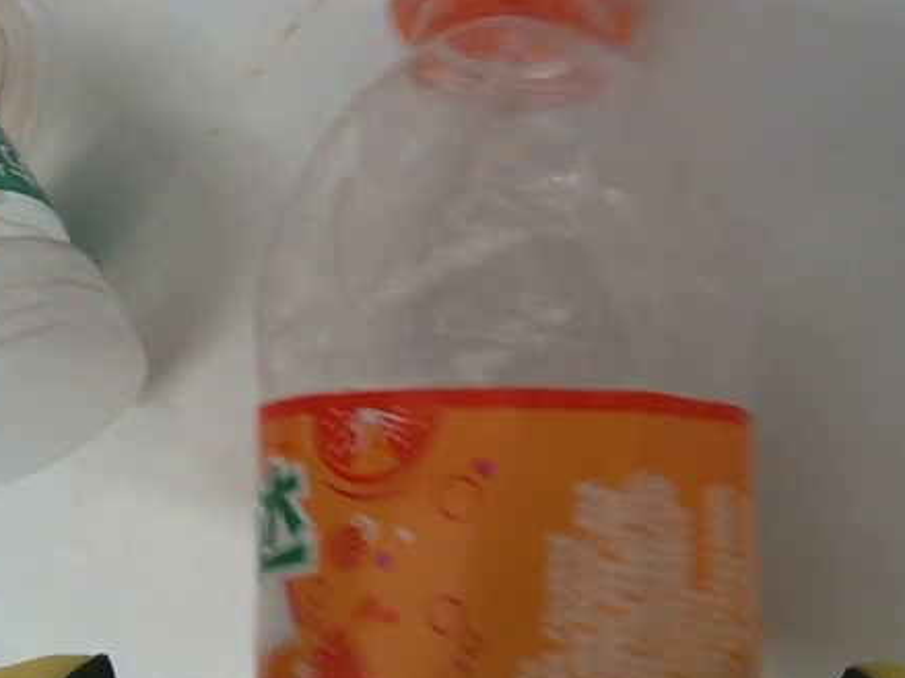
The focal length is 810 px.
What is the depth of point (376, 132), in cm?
9.3
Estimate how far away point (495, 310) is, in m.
0.078
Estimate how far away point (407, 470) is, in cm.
7.8
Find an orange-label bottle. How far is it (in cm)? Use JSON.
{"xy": [510, 578], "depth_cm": 7.4}
